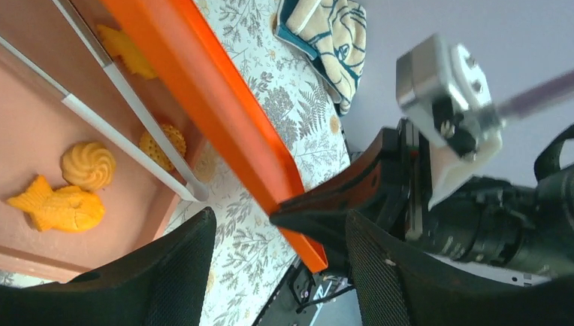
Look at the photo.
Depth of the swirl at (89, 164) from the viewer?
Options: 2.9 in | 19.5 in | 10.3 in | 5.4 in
10.3 in
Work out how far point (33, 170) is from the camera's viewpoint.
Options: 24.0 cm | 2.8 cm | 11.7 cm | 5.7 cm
24.0 cm
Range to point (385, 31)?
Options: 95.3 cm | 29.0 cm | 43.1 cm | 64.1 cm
64.1 cm
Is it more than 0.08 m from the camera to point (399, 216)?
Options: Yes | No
Yes
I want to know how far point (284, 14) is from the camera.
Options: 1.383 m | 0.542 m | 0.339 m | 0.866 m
0.542 m
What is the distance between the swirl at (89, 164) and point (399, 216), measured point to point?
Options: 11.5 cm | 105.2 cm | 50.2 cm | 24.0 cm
24.0 cm
